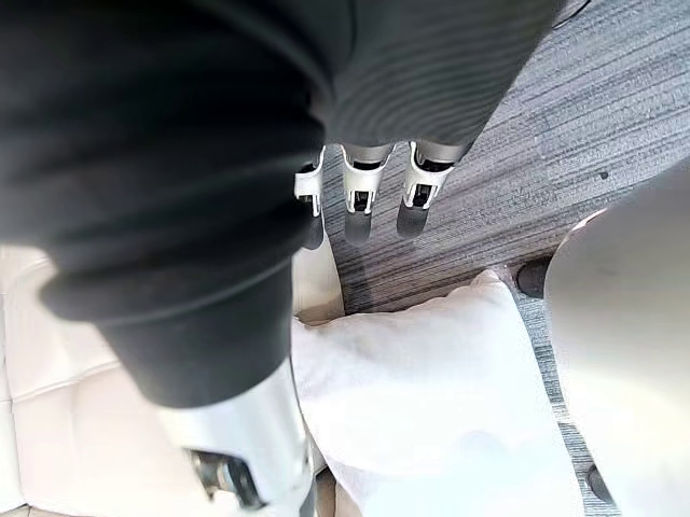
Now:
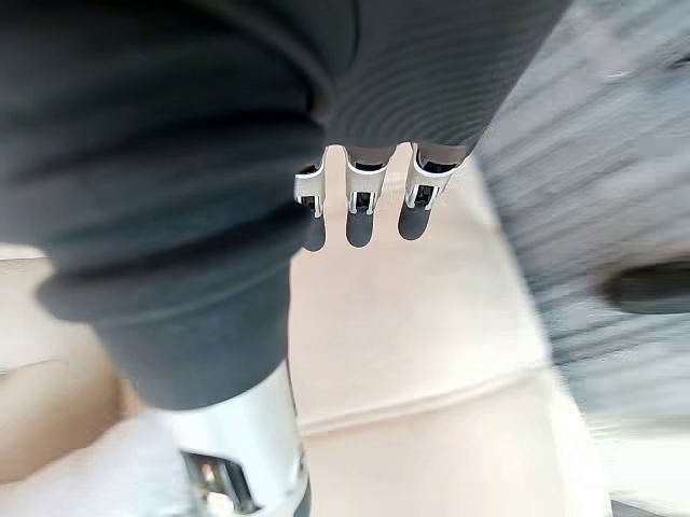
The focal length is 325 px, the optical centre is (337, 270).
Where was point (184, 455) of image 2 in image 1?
on the gripper
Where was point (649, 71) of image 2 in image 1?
hidden
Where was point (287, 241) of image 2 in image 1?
on the gripper
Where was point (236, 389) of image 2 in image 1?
on the gripper
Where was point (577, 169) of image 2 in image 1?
hidden
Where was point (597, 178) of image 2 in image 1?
hidden
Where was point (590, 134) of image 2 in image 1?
hidden
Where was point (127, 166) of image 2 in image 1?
on the gripper
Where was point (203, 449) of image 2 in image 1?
on the gripper
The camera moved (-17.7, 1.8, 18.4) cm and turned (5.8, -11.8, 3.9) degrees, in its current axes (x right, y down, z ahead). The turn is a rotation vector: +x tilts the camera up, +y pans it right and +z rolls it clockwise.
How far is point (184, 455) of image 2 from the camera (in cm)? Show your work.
Match in image 1: it moves with the camera, so can't triangulate
Estimated depth ≈ 6.9 cm
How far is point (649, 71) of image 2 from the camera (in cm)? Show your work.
Match in image 1: hidden, so can't triangulate
Estimated depth ≈ 41.0 cm
